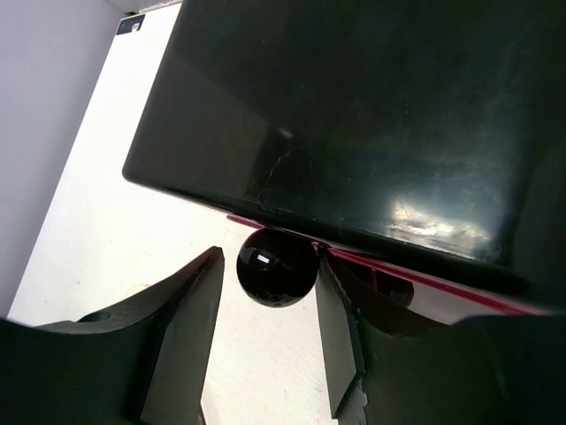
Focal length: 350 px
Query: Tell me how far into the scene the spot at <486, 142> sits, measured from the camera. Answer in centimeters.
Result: Somewhere near 6.5 centimeters.
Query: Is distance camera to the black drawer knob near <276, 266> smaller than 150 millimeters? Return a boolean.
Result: true
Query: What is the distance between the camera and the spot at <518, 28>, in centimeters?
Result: That's 6.7 centimeters.
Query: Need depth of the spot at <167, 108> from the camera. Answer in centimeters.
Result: I'd say 13.8 centimeters.
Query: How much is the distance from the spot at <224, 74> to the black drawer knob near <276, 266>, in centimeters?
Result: 6.8 centimeters
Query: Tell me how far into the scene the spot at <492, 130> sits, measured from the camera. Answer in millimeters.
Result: About 65 millimeters from the camera.
